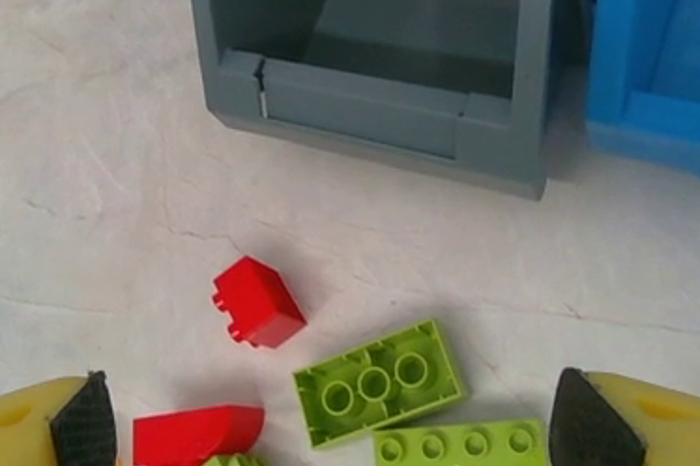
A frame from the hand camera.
### In the photo, do the fingertips sit to the right or to the left of the small red brick at pixel (261, 302)?
[a] left
[b] right
[b] right

### Using the wrist camera's axes, express the position of the lime brick at pixel (379, 382) relative to the small red brick at pixel (261, 302) as left/right, up/down and forward/back distances.
[a] 4.8 cm to the left, 2.9 cm down and 1.6 cm back
[b] 4.8 cm to the right, 2.9 cm down and 1.6 cm back
[c] 4.8 cm to the left, 2.9 cm up and 1.6 cm back
[d] 4.8 cm to the right, 2.9 cm up and 1.6 cm back
[b] 4.8 cm to the right, 2.9 cm down and 1.6 cm back

